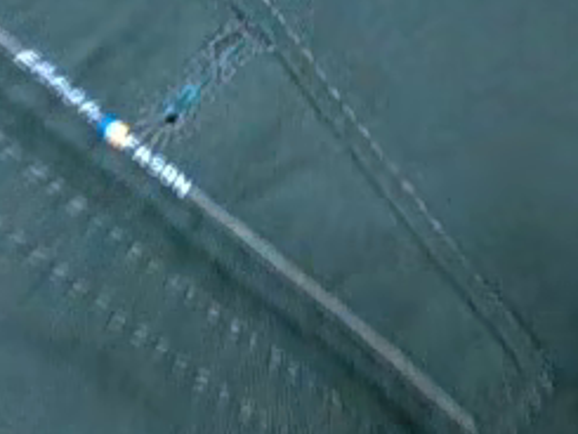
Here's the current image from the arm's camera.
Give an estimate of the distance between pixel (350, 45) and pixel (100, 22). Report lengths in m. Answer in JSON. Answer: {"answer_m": 0.044}
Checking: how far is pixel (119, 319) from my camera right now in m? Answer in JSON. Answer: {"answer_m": 0.135}
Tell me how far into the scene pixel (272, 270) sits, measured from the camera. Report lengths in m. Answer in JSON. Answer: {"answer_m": 0.142}
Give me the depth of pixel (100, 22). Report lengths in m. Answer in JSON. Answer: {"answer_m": 0.143}
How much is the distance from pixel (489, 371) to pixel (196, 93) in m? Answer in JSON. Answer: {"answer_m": 0.075}
